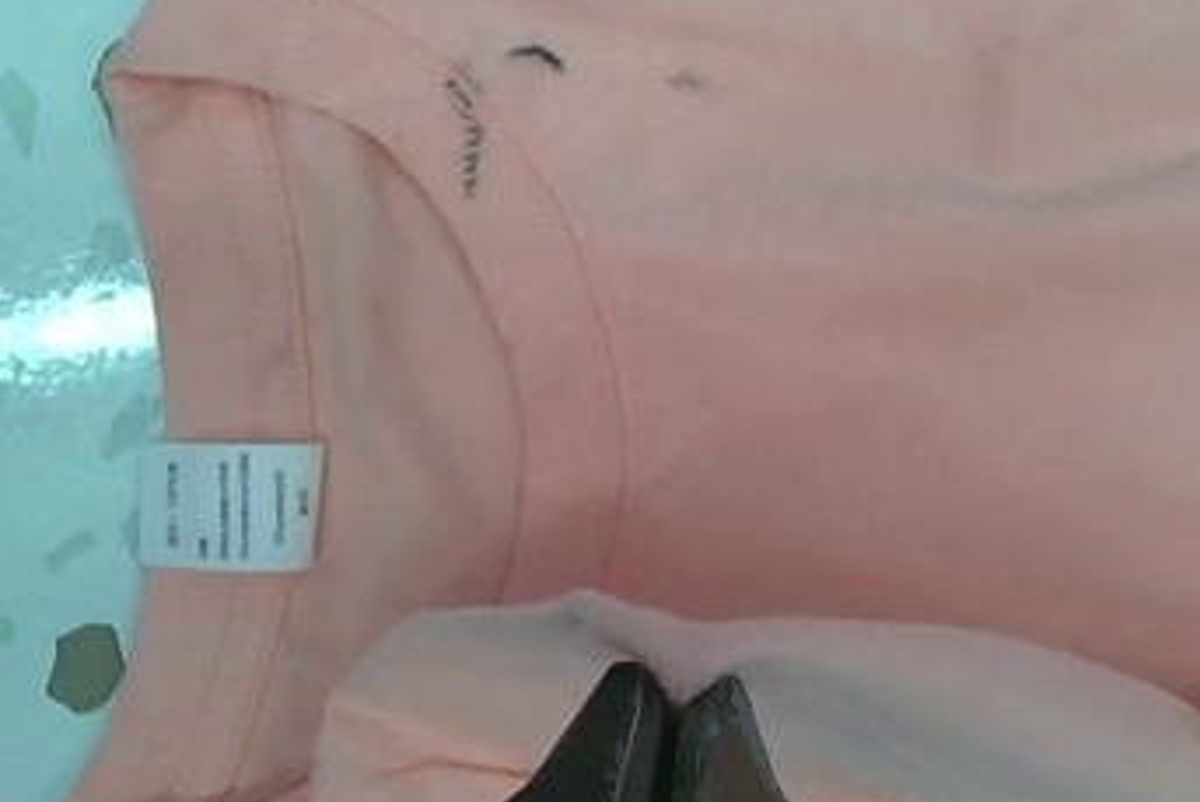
What's the as-the-crow-flies distance from the white care label located at (x=218, y=506) to the pink cloth located at (x=1072, y=176)?
19.0 cm.

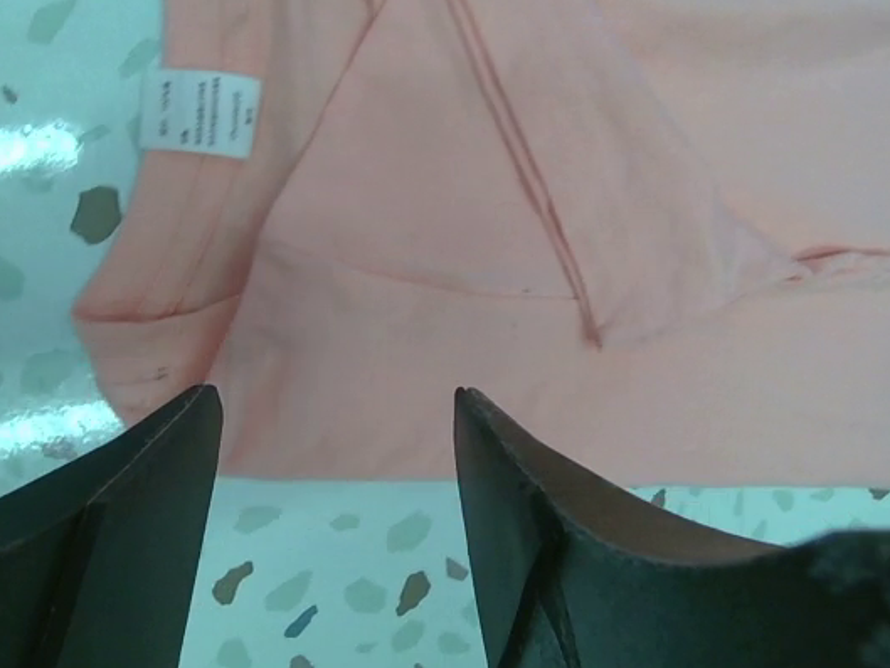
What's the as-the-crow-flies distance from the pink cloth located at (x=579, y=116) to the white care label located at (x=197, y=110)?
13.6 cm.

